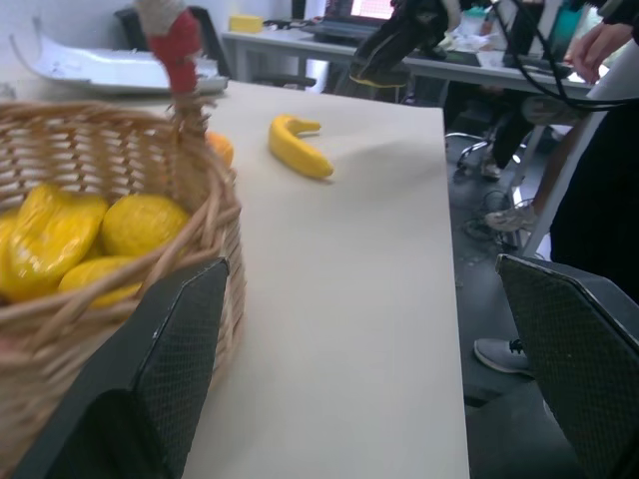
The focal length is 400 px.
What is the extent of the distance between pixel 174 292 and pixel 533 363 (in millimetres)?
76

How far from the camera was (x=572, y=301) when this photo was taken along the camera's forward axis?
7.2cm

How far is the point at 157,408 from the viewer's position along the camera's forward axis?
2.37 inches

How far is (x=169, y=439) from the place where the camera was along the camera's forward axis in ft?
0.21

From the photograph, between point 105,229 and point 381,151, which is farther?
point 381,151

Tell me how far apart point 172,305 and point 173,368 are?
11 millimetres

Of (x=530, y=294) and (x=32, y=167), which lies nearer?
(x=530, y=294)

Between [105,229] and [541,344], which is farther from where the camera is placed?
[105,229]

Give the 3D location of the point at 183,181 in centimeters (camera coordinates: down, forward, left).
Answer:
(-3.7, 23.9, 8.3)

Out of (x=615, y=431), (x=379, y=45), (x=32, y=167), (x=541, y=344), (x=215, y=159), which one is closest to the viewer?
(x=615, y=431)

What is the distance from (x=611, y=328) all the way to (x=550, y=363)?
19 mm

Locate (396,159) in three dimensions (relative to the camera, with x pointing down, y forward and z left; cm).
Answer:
(-10.3, 49.1, -9.5)

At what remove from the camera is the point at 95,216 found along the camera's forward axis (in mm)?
227

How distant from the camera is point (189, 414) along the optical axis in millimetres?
73

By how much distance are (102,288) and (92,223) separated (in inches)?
5.32

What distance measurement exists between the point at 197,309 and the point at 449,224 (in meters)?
0.34

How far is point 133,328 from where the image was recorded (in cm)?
6.5

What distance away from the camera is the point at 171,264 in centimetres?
12.3

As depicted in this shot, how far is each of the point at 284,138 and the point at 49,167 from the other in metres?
0.24

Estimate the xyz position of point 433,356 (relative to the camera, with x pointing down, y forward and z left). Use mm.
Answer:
(72, 247, -71)

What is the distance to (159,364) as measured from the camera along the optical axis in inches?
2.41

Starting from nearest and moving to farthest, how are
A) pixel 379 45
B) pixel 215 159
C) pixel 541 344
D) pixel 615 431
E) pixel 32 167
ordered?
pixel 615 431
pixel 541 344
pixel 215 159
pixel 32 167
pixel 379 45

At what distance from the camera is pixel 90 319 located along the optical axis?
11.0 cm
